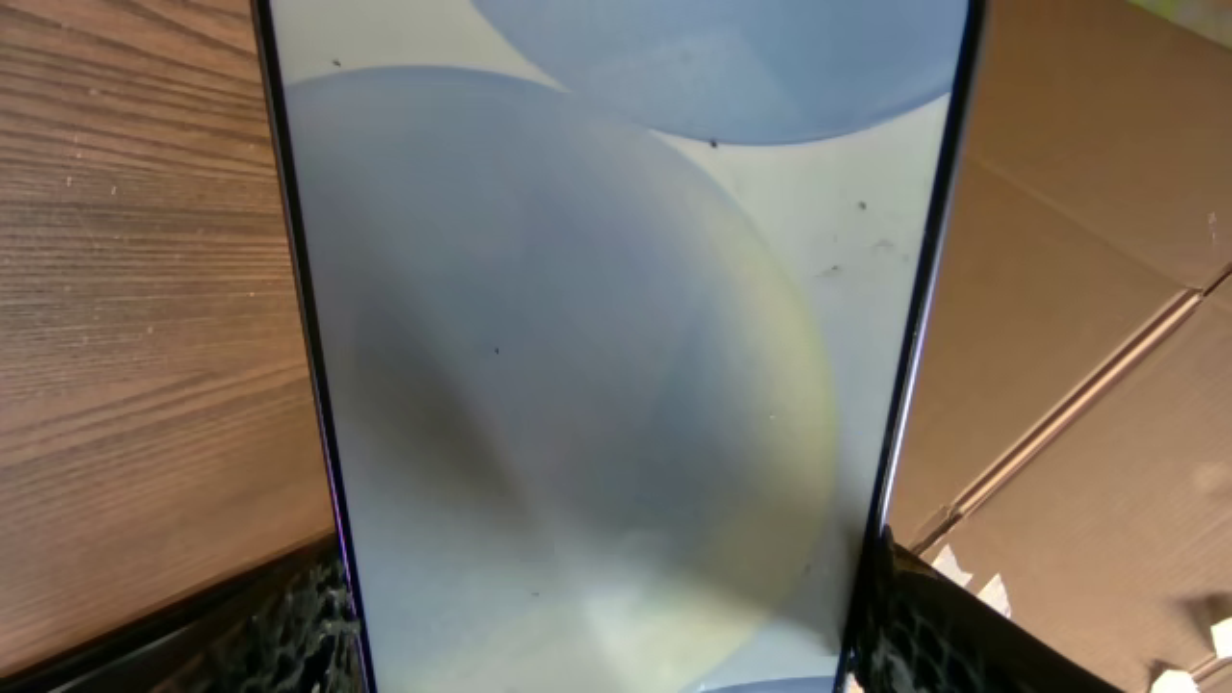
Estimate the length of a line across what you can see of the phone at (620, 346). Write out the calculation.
True span ≈ 7.9 cm
Endpoints: (308, 346), (919, 346)
Apparent span = 919 - 308 = 611 px
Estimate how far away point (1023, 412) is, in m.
0.808
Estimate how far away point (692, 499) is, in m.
0.087
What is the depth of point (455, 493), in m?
0.086
